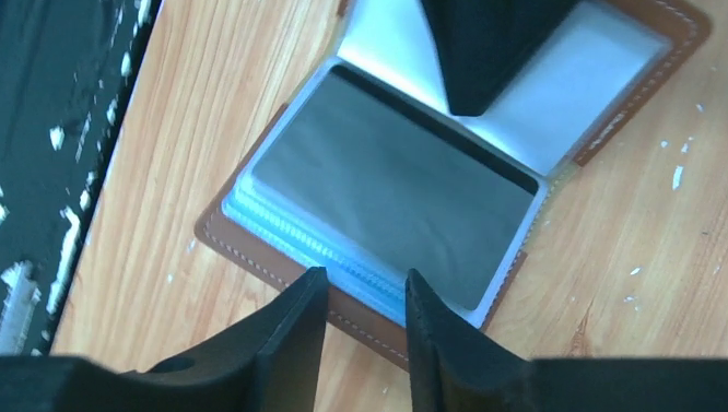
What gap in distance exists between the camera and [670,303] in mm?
172

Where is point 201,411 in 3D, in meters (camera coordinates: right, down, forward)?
(-0.019, 0.024, 0.054)

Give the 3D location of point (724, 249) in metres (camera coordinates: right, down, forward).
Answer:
(0.135, 0.016, 0.169)

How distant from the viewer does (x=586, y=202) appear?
0.174 m

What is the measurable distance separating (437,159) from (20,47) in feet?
0.585

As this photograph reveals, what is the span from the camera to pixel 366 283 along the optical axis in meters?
0.152

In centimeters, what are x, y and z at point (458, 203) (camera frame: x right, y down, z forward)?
(3.1, -0.1, 15.4)

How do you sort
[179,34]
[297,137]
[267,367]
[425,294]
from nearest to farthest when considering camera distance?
[267,367] < [425,294] < [297,137] < [179,34]

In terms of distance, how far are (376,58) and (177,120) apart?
8.7cm

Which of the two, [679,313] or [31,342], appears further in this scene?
[31,342]

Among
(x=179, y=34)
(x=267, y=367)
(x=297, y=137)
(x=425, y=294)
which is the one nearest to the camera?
(x=267, y=367)

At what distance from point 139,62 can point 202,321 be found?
0.108 m

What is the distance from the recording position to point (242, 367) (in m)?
0.072

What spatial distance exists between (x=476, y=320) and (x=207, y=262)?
0.359 feet

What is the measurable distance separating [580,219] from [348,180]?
3.58 inches

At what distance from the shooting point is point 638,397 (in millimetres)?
31

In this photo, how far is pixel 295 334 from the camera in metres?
0.105

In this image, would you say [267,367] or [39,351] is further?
[39,351]

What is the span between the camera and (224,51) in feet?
0.621

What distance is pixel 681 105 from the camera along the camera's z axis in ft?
0.556

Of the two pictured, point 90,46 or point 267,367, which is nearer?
point 267,367

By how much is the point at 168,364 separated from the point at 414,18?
12.2cm

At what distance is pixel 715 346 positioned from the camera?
0.559 feet
